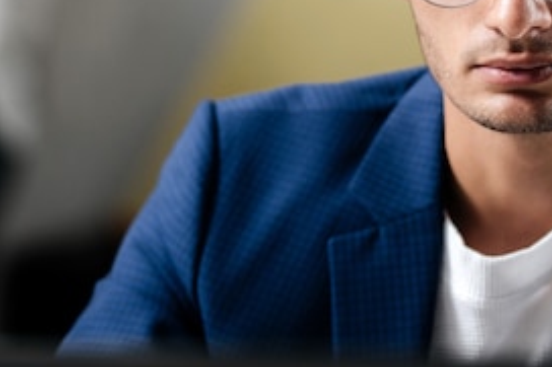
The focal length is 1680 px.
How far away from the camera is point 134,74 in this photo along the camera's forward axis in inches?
153

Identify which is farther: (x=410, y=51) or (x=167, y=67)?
(x=167, y=67)

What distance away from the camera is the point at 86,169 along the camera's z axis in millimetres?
3913

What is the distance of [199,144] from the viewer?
1252 millimetres

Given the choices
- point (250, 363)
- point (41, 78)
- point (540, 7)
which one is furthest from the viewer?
point (41, 78)

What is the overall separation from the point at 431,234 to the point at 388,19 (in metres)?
0.28

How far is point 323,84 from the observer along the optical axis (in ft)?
4.22

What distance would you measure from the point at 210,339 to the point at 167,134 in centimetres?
267

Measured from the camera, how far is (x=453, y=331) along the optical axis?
116 cm

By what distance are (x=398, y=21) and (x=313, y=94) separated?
0.09 meters

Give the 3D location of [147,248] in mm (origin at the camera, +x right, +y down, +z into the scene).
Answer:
(-95, 48, 1240)

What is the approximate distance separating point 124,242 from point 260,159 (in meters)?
0.13

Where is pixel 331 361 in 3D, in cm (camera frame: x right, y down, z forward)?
(2, 8, 73)

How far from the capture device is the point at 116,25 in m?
3.87

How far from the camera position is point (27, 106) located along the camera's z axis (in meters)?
3.43

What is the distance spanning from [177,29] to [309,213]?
267 cm

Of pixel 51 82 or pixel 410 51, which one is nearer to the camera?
pixel 410 51

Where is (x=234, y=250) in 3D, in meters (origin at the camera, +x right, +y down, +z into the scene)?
(-0.03, 0.05, 1.21)

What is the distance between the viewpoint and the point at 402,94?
1.27 metres

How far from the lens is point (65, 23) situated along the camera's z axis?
12.7ft

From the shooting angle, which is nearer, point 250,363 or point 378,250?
point 250,363

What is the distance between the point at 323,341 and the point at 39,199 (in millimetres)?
2776

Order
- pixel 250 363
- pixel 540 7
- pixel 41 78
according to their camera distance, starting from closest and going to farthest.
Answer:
pixel 250 363 → pixel 540 7 → pixel 41 78
